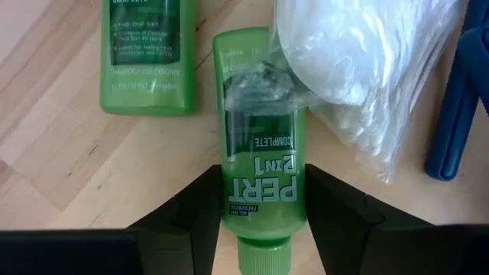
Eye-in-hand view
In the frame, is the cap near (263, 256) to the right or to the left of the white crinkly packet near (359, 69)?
left

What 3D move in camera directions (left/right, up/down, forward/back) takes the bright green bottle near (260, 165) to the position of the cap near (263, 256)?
0.2cm to the right / 3.5cm down / 0.6cm forward

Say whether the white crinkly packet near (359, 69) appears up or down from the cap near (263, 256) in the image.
up

